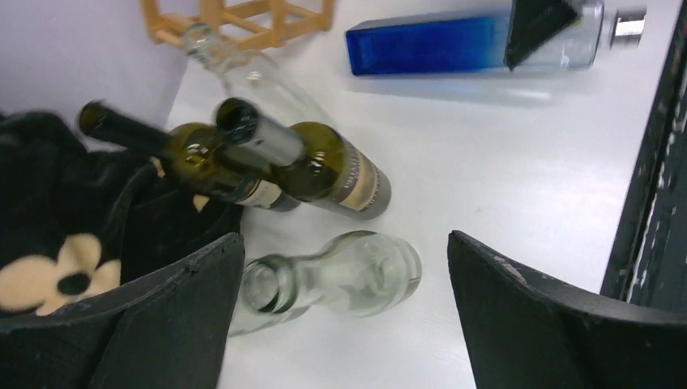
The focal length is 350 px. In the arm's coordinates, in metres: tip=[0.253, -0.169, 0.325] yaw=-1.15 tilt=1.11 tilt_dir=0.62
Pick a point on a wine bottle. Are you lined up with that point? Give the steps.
Wine bottle: pixel (361, 275)
Spot straight below the gripper: (441, 254)
Offset right in the picture: about -0.036 m
Offset up in the picture: about -0.020 m
Picture right, in the arm's axes = (cos(yaw), sin(yaw)) = (cos(-1.15), sin(-1.15)) = (0.408, -0.913)
Picture up, in the arm's axes = (-sin(yaw), cos(yaw)) = (0.913, 0.408)
Move = offset right * picture right + offset up * picture up = -0.036 * (0.408, -0.913) + (-0.020) * (0.913, 0.408) = (-0.033, 0.025) m
Goal = tip + move = (0.253, -0.169) + (-0.033, 0.025) = (0.220, -0.144) m
Distance to move = sqrt((-0.033)^2 + 0.025^2) = 0.041 m
Lined up (within 0.02 m)? 0.041 >= 0.02, so no
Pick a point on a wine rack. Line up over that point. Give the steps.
Wine rack: pixel (168, 24)
Spot straight below the gripper: (441, 254)
Offset right in the picture: about -0.304 m
Offset up in the picture: about 0.294 m
Picture right, in the arm's axes = (cos(yaw), sin(yaw)) = (cos(-1.15), sin(-1.15)) = (0.408, -0.913)
Picture up, in the arm's axes = (-sin(yaw), cos(yaw)) = (0.913, 0.408)
Move = offset right * picture right + offset up * picture up = -0.304 * (0.408, -0.913) + 0.294 * (0.913, 0.408) = (0.144, 0.398) m
Goal = tip + move = (0.253, -0.169) + (0.144, 0.398) = (0.397, 0.229) m
Distance to move = sqrt(0.144^2 + 0.398^2) = 0.423 m
Lined up already (within 0.02 m)? 0.423 >= 0.02, so no
